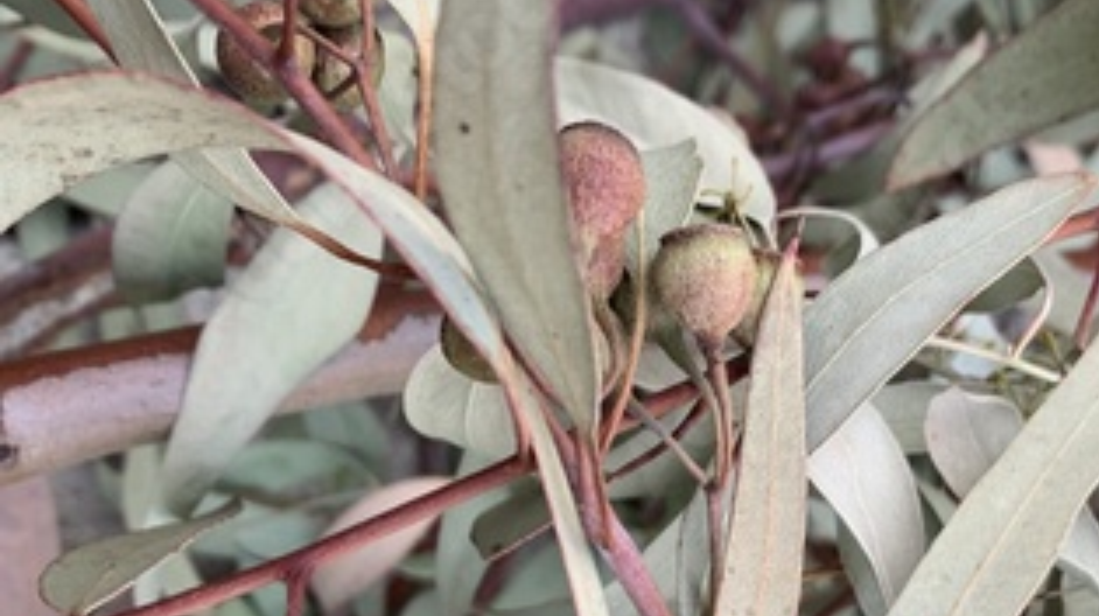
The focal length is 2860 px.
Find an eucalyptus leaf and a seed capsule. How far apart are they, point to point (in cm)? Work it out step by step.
Eucalyptus leaf: at (750, 607), depth ≈ 35.9 cm
Seed capsule: at (600, 201), depth ≈ 34.6 cm
Gap in the image plane ≈ 5.3 cm
Depth gap = 35.9 - 34.6 = 1.3 cm
Total distance = √(gap in the image plane² + depth gap²) = √(5.3² + 1.3²) = 5.5 cm
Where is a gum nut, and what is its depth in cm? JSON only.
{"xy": [705, 278], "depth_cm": 35.7}
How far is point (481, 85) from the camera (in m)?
0.31
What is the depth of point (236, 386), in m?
0.48
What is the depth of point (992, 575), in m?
0.38
